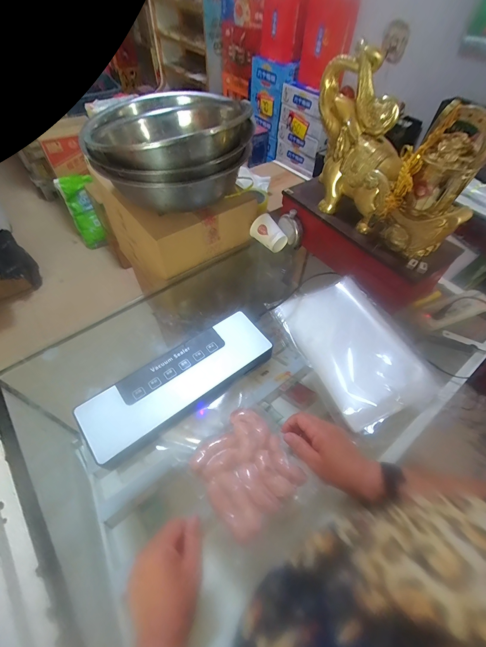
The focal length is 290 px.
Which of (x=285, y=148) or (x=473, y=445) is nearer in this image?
(x=473, y=445)

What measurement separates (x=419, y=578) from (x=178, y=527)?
31.3 centimetres

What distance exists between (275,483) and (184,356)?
25.6 centimetres

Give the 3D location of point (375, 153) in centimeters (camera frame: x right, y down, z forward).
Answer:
(26.2, -33.7, 57.4)

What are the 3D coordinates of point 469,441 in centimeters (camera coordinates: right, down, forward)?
(105.8, 55.2, 135.6)

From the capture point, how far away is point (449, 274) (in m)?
1.249

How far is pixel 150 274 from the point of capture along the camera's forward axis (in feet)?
2.797

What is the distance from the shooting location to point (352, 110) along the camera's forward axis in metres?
0.573

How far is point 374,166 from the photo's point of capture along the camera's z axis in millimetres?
573

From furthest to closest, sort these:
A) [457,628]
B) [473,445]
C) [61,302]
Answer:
[61,302] > [473,445] > [457,628]

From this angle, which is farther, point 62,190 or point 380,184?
point 62,190

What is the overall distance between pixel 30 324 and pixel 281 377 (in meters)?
1.713

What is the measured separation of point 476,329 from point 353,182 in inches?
17.43

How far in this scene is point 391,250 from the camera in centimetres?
60.0

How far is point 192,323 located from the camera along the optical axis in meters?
0.640

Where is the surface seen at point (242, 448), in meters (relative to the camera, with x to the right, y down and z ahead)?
(-0.001, 0.201, 0.467)

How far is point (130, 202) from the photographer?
0.674 metres

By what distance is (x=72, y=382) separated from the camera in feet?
1.957

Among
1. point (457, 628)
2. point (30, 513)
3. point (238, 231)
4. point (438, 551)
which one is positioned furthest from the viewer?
point (238, 231)

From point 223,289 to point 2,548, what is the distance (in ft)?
2.560

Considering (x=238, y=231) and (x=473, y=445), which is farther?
(x=473, y=445)

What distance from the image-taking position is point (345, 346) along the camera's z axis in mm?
585

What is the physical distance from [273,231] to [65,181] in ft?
5.729
